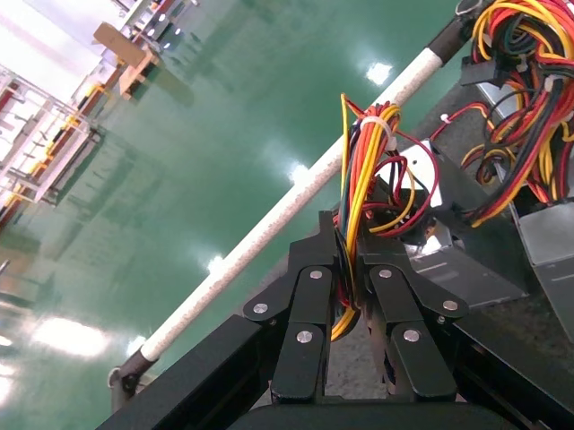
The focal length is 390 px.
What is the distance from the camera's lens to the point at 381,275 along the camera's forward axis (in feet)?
0.398

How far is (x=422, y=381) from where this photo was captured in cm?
7.8

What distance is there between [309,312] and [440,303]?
0.122 feet

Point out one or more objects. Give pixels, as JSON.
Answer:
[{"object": "power supply", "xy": [461, 269]}]

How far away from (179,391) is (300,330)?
0.101 feet

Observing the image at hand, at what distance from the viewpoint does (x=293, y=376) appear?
8.2 cm

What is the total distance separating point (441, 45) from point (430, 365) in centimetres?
43.3

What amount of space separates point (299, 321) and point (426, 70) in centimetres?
41.6

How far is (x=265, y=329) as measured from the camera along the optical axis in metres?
0.102

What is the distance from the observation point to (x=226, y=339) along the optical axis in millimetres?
95

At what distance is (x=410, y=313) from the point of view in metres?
0.101

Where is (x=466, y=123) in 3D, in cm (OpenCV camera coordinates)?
(20.9, -10.7, 43.8)

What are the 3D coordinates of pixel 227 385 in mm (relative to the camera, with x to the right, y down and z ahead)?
(-14, 40, 91)

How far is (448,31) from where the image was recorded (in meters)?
0.422

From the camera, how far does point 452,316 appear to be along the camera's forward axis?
3.92 inches
